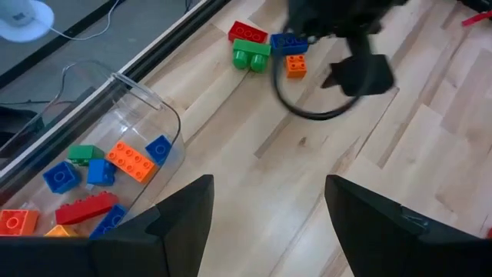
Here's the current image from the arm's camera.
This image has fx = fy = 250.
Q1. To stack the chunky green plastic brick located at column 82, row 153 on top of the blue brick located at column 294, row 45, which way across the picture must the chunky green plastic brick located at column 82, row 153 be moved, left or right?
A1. Right

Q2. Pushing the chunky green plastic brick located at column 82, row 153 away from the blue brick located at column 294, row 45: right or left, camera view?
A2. Left

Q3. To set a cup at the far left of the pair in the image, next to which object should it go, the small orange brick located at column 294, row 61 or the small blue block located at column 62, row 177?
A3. The small blue block

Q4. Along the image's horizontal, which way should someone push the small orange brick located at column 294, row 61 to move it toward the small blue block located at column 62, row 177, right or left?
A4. Left

